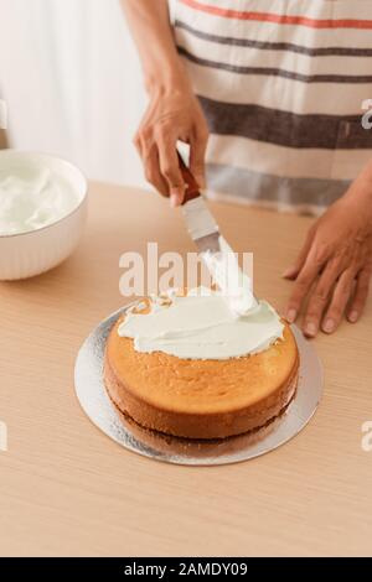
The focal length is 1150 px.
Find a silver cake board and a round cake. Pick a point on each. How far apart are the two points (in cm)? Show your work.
Silver cake board: at (191, 447), depth ≈ 115.5 cm
Round cake: at (201, 372), depth ≈ 117.2 cm
Offset across the image ≈ 7.5 cm
Depth offset = 117.2 − 115.5 = 1.7 cm
Straight-line distance = √(offset across the image² + depth offset²) = √(7.5² + 1.7²) = 7.7 cm
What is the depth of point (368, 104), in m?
1.44
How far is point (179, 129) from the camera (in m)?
1.41
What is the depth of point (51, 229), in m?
1.30
